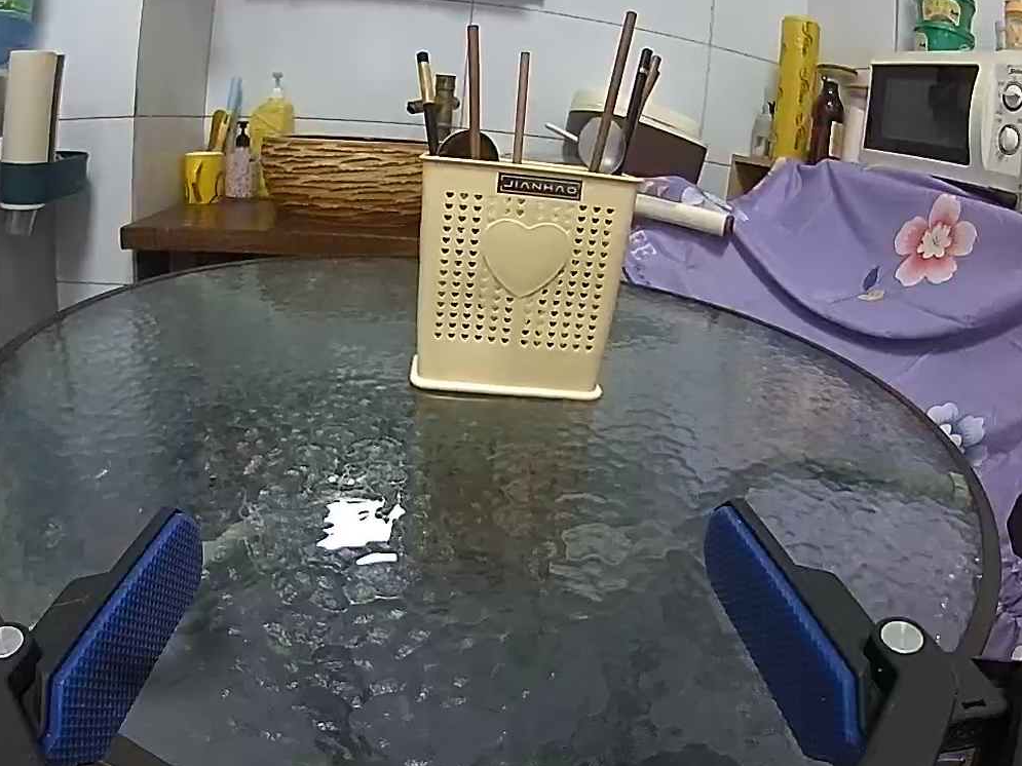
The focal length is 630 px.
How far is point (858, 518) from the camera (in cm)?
29.7
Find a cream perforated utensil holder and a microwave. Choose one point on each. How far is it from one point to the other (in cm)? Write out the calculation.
Cream perforated utensil holder: at (517, 284), depth ~ 40.4 cm
Microwave: at (959, 109), depth ~ 78.6 cm
Difference in the image plane ~ 91.1 cm
Depth difference = 78.6 - 40.4 = 38.2 cm
Straight-line distance = sqrt(difference in the image plane**2 + depth difference**2) = sqrt(91.1**2 + 38.2**2) = 98.8 cm
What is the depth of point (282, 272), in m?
0.71
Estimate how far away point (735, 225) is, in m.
0.96
